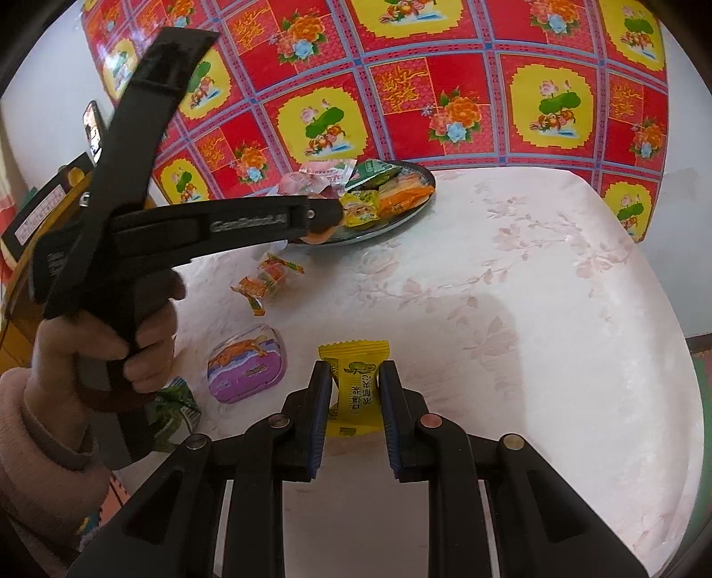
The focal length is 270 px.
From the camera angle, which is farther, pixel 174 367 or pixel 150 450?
pixel 174 367

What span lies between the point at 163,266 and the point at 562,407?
183mm

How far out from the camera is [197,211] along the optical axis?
77mm

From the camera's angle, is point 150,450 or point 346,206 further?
point 346,206

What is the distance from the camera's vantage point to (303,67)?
234 millimetres

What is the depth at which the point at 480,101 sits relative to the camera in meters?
0.226

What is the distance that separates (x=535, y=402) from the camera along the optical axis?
11.0cm

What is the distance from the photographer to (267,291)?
8.08 inches

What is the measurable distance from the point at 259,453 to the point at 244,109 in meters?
0.394

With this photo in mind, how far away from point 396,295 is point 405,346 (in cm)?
4.2

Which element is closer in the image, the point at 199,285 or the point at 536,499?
the point at 536,499

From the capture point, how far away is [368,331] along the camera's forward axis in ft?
0.573

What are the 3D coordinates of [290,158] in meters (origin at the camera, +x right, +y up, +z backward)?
(-0.093, 0.197, -0.341)

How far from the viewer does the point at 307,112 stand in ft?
0.932

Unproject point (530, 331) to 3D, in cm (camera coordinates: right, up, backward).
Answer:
(10.1, -1.9, -13.5)

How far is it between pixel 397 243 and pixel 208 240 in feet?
0.554

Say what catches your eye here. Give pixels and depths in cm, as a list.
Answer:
- table (511, 311): 14.9 cm
- yellow candy (356, 391): 11.8 cm

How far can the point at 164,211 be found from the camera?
6.8cm
